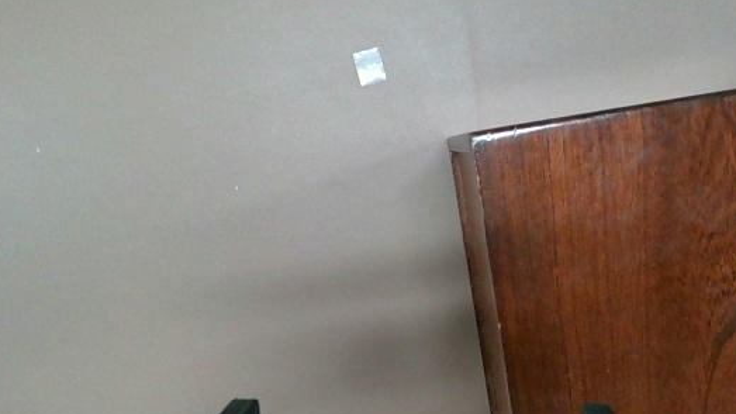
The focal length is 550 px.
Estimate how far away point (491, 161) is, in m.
0.300
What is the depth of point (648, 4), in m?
0.488
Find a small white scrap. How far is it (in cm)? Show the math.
Pixel: (369, 65)
Edges: (365, 51), (374, 84)
Size in the image = √((374 - 365)² + (84 - 51)²) = 34 px
Real size ≈ 3.0 cm
Distance = focal length · real size / size in the image = 550 · 3.0 / 34 = 48.5 cm
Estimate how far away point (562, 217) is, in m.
0.307
